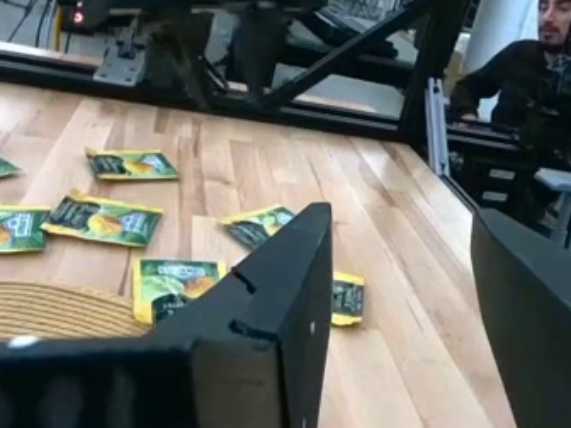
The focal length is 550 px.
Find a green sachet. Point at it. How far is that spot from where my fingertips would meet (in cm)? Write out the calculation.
Where the fingertips would meet: pixel (411, 231), depth ≈ 11.0 cm
Green sachet: pixel (89, 216), depth ≈ 44.3 cm
Forward = object depth - fingertip depth = 44.3 - 11.0 = 33.3 cm
Right of the fingertips ≈ -22.9 cm
Down from the fingertips ≈ 4.7 cm
Total distance = sqrt(forward^2 + right^2 + down^2) = sqrt(33.3^2 + (-22.9)^2 + 4.7^2) = 40.7 cm
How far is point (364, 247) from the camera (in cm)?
52.4
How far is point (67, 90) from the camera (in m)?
0.678
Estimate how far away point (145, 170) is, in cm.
54.1
